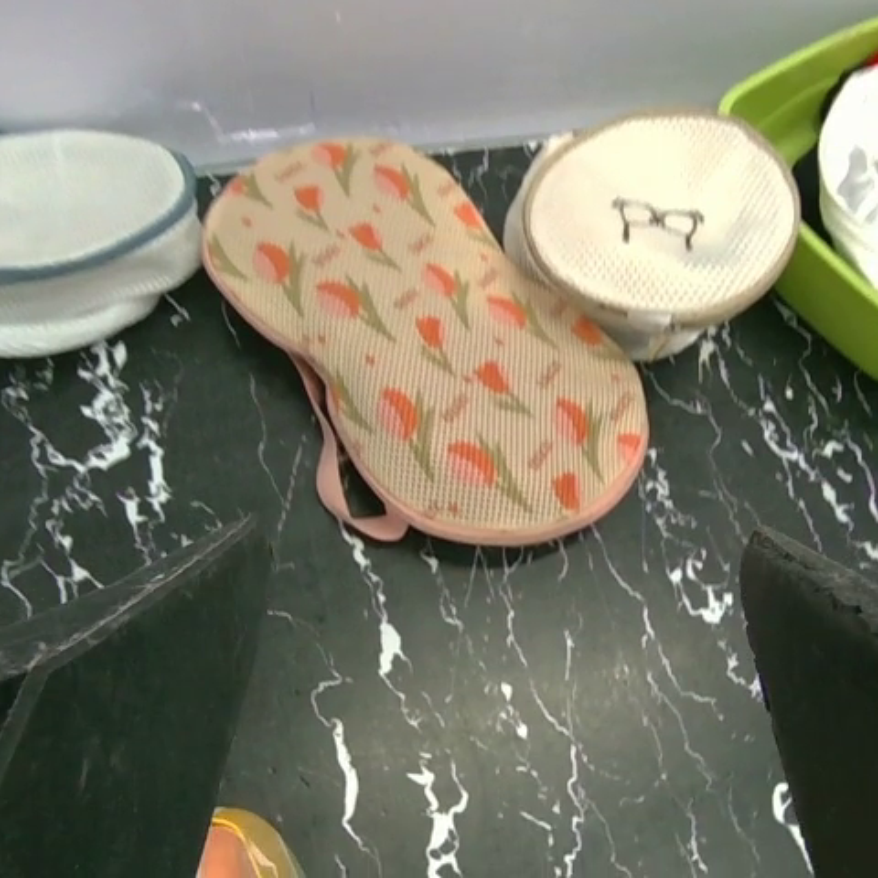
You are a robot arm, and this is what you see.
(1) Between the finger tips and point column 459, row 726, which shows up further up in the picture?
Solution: The finger tips are further up in the picture.
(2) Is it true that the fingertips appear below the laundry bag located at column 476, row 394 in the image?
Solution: Yes.
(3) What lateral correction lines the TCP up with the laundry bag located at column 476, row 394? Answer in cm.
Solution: About 2.0 centimeters to the left.
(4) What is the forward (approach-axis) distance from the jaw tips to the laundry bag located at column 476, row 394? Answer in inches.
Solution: Approx. 9.0 inches.
